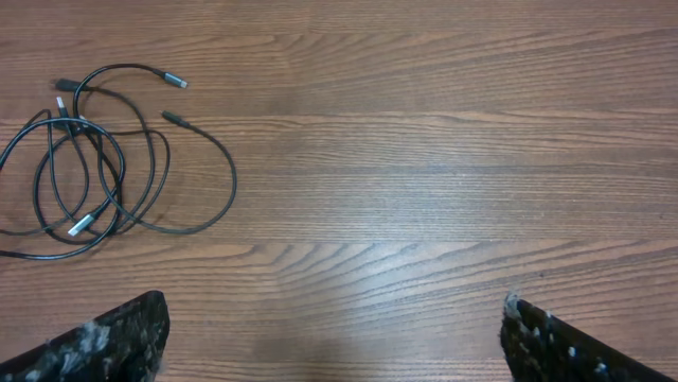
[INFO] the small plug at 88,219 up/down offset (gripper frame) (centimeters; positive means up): -12.7
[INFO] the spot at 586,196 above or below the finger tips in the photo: above
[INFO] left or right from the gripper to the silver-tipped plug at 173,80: left
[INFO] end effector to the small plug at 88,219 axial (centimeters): 26.3
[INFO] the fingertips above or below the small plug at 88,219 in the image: below
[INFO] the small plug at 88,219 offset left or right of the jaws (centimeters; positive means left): 28.6
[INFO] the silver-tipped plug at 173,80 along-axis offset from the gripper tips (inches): 15.2
